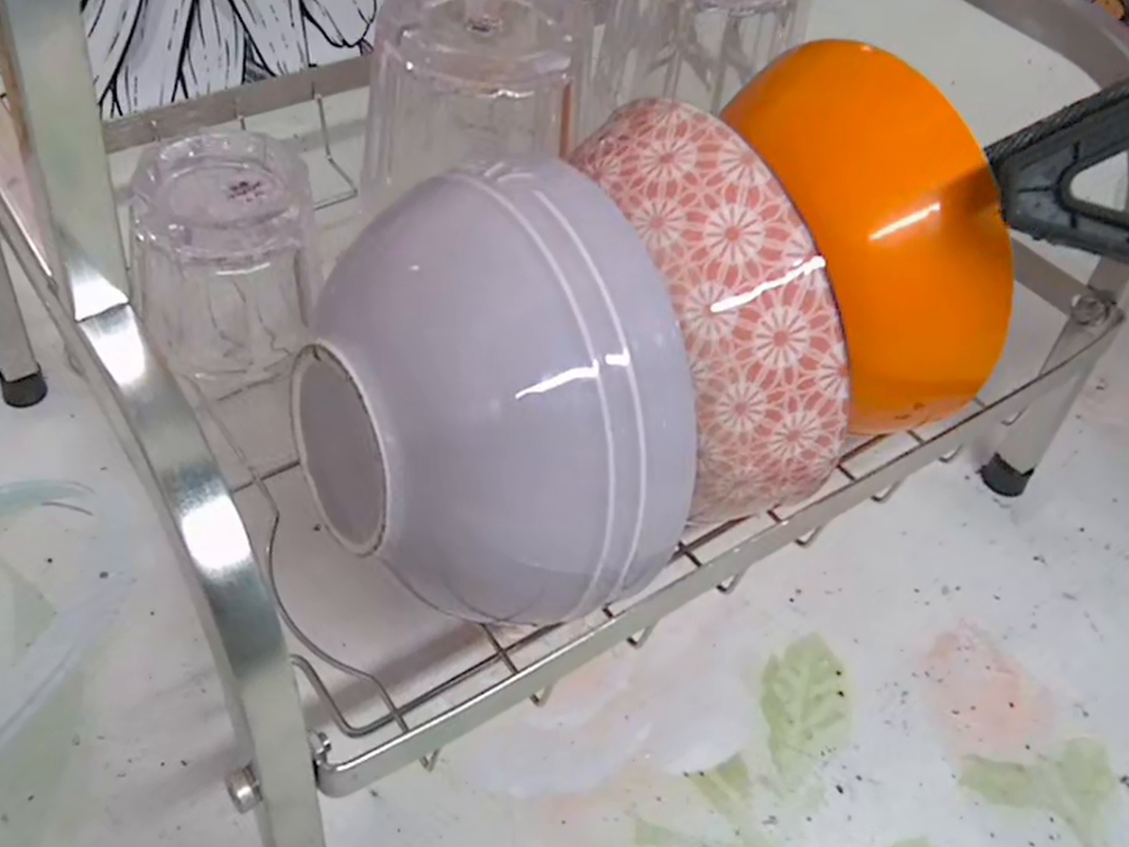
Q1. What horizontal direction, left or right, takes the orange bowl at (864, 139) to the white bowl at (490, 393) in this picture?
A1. left

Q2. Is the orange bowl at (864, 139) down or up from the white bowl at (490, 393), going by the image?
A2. up

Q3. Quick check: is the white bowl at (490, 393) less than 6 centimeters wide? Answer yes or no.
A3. no

